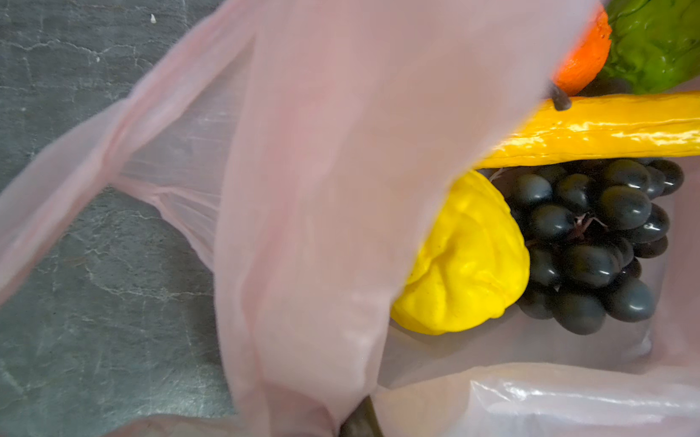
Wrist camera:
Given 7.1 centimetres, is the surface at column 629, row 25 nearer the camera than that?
No.
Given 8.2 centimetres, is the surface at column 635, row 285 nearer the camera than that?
No.
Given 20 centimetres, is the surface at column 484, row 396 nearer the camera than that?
Yes.
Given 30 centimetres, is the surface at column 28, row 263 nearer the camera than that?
Yes.
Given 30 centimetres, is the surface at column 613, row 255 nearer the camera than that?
Yes.
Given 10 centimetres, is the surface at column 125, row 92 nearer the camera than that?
No.
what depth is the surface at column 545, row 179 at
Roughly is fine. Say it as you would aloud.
Fourteen centimetres.
